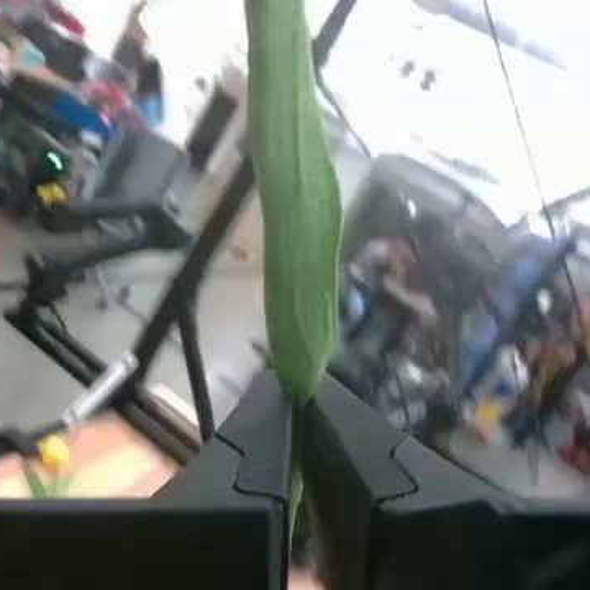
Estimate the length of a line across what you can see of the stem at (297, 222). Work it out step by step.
True size ≈ 1.4 cm
Opposite edges: (265, 225), (342, 219)
Size in the image = √((342 − 265)² + (225 − 219)²) = 77 px
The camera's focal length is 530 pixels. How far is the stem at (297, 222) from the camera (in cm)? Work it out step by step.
Distance = focal length × true size ÷ size in the image = 530 × 1.4 ÷ 77 = 9.6 cm
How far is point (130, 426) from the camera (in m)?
0.898
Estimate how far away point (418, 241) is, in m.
3.797
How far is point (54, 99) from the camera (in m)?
3.537
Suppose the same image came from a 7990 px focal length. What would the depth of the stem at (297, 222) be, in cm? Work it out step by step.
Distance = focal length × true size ÷ size in the image = 7990 × 1.4 ÷ 77 = 145.3 cm
